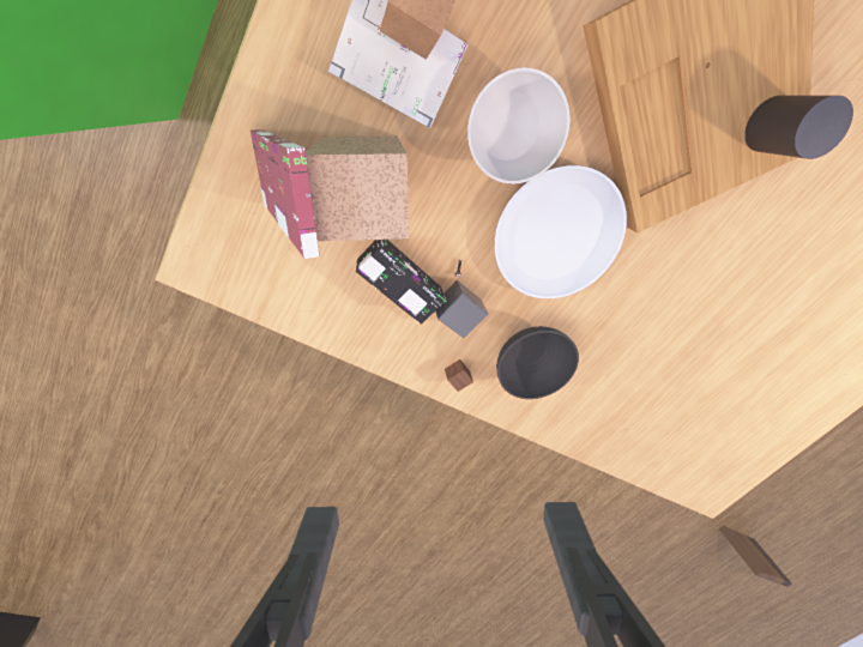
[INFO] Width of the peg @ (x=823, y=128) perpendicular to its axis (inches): 2.0
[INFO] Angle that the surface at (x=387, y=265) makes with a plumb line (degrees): 90
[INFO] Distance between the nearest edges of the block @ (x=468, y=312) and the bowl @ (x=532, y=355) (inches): 1.9
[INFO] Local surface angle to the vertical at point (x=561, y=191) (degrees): 90
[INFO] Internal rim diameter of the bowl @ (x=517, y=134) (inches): 3.4
